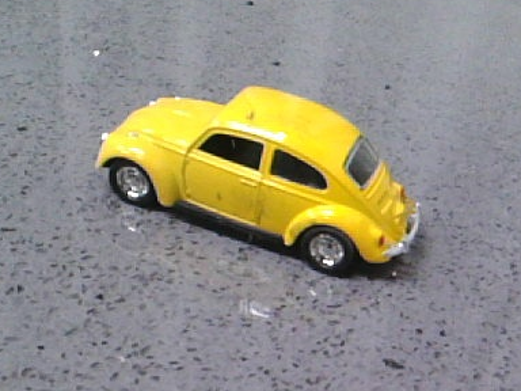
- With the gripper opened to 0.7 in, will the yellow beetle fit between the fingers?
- No
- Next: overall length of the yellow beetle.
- 4 in
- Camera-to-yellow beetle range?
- 8 in
